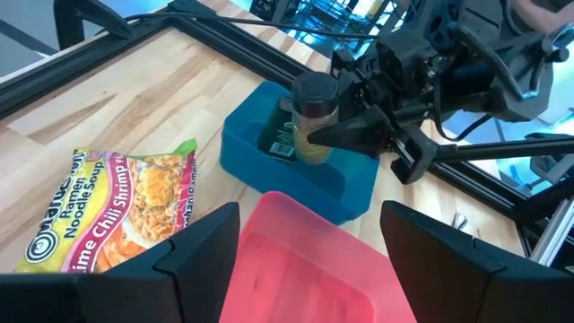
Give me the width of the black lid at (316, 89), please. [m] 0.043m.
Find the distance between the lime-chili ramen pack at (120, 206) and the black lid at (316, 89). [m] 0.202m.
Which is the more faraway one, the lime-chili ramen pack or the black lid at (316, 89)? The black lid.
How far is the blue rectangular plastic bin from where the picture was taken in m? 0.418m.
